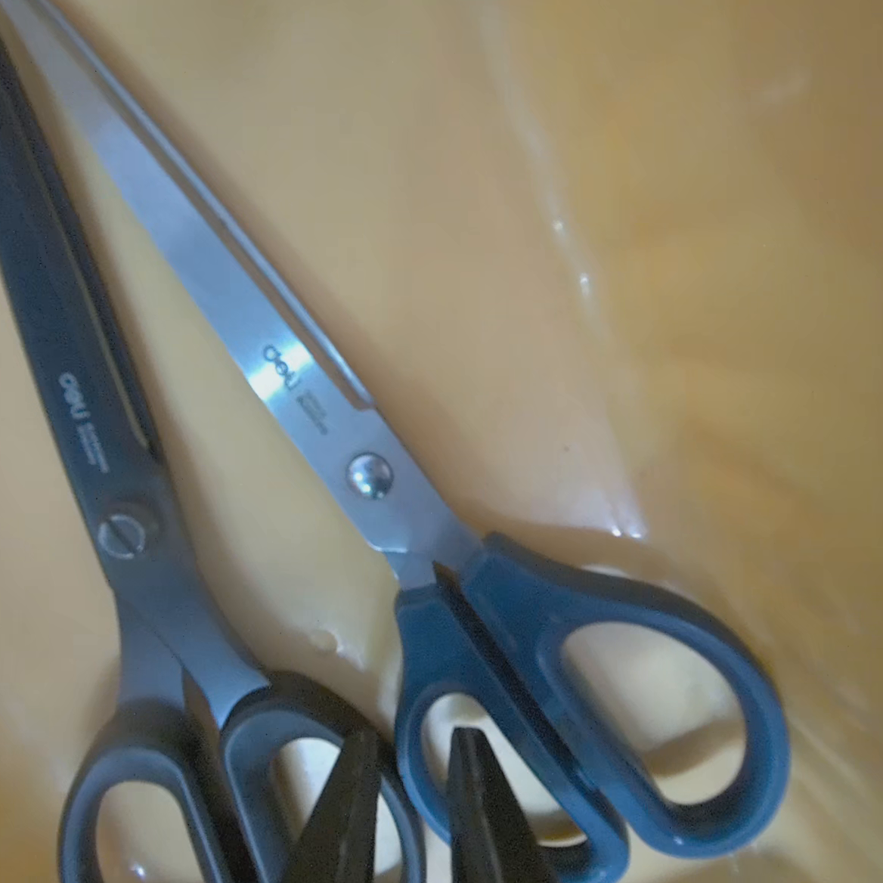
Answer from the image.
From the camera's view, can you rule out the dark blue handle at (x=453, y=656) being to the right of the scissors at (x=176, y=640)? no
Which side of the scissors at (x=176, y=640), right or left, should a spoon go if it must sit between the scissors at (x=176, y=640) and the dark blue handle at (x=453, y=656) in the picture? right
